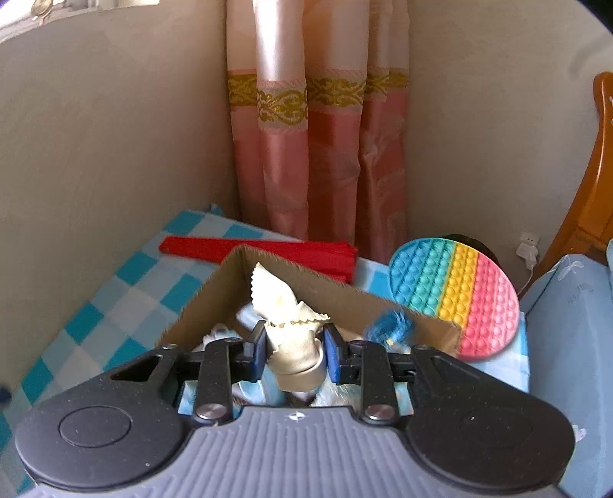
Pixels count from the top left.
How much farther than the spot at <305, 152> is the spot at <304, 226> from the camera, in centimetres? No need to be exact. Approximately 9 cm
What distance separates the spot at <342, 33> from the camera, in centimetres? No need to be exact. Approximately 32 cm
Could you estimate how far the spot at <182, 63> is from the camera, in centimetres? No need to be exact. Approximately 33 cm
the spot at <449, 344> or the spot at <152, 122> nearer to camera The spot at <449, 344>
